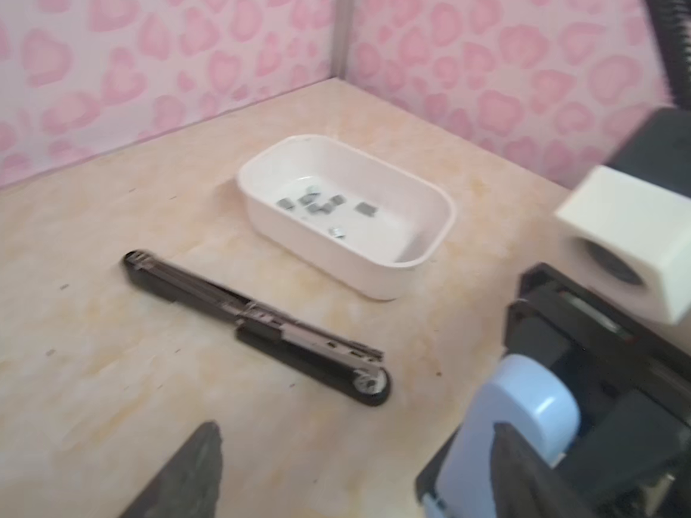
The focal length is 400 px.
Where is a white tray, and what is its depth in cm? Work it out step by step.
Position in the image: (400, 195)
Opposite edges: (255, 156), (429, 257)
Apparent size = sqrt((429 - 255)^2 + (257 - 156)^2) = 201 px
True size: about 24.4 cm
Distance = focal length * true size / apparent size = 400 * 24.4 / 201 = 48.6 cm
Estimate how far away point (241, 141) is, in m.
0.646
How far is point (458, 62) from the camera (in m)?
0.768
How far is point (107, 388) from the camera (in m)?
0.334
